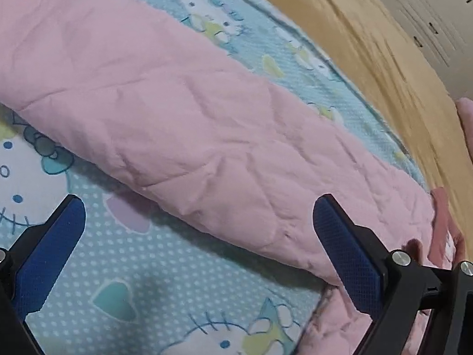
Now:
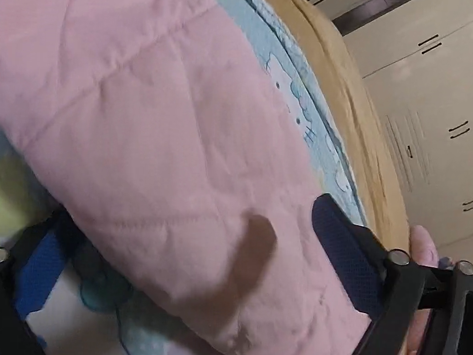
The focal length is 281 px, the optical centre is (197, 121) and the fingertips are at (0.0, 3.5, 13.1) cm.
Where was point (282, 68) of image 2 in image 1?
out of view
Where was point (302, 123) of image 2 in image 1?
[231, 24]
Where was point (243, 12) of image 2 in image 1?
out of view
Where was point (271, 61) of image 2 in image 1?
out of view
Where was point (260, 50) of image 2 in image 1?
out of view
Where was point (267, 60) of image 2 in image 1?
out of view
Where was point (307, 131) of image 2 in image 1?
[238, 28]
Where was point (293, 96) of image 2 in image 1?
[214, 6]
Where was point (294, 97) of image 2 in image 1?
[215, 7]
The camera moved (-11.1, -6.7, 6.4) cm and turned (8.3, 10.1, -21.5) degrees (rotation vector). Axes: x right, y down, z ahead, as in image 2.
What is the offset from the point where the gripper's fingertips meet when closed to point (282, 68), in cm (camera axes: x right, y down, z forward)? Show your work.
Match in image 1: out of view, so can't triangulate
Estimated depth ≈ 33.8 cm
Right of the camera ≈ 10.7 cm
Down from the camera ≈ -6.8 cm
From the fingertips = (right, down, depth) − fingertips = (10.7, -6.8, 33.8) − (0.0, 3.5, 13.1) = (10.7, -10.3, 20.7) cm
Between the fingers? no
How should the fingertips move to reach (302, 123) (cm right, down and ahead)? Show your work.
Match in image 1: (231, 24)
Lens distortion: small
With the camera's turn undone = (231, 24) rotated by (-8.3, -10.1, 21.5) degrees = (206, 77)
Parallax in x = 206 − 302 = -96 px
Pixels from centre = 206 − 197 = 9 px
Depth = (focal length × move right − pixels from centre × move ahead) / parallax = (281 × (-11.1) − 9 × 6.4) / (-96) = (-3119.1 − 57.6) / (-96) = -3176.7 / (-96) = 33.1 cm
Right of the camera ≈ 13.0 cm
Down from the camera ≈ 0.2 cm
From the fingertips = (right, down, depth) − fingertips = (13.0, 0.2, 33.1) − (0.0, 3.5, 13.1) = (13.0, -3.3, 20.0) cm
Between the fingers? no
